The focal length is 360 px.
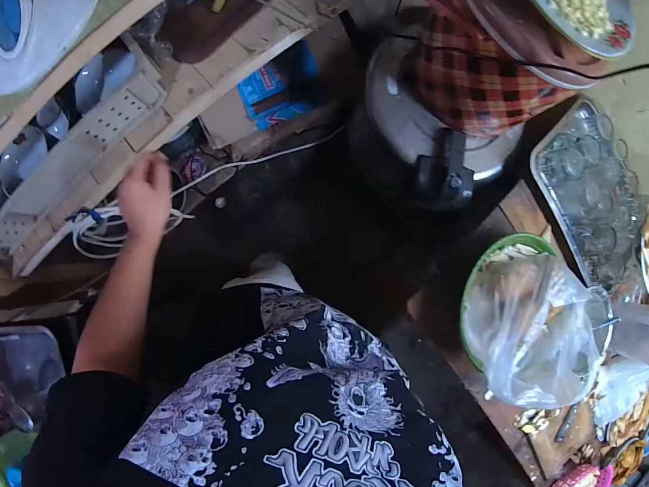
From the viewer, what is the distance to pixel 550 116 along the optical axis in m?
0.632

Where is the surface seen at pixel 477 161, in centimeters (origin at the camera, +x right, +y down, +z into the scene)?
(30.3, -15.2, 64.7)

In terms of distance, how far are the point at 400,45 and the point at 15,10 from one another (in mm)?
710

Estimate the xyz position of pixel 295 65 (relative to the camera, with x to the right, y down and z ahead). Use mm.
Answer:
(-73, -523, 972)

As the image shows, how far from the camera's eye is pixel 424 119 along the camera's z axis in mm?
651

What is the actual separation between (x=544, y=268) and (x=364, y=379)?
395 mm

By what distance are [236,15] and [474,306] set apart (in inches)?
27.84

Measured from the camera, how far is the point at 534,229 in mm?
631

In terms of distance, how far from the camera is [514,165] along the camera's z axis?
0.683 meters

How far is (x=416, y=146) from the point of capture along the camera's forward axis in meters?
0.648

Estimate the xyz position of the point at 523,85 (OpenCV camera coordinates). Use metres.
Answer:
(0.280, -0.204, 0.401)

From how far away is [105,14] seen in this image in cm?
30.2

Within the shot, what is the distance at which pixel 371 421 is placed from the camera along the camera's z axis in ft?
0.880

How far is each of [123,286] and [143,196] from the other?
0.419ft

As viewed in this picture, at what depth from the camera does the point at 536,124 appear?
0.643 metres

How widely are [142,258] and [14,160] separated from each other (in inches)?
19.96

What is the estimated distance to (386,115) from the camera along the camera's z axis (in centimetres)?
65.5
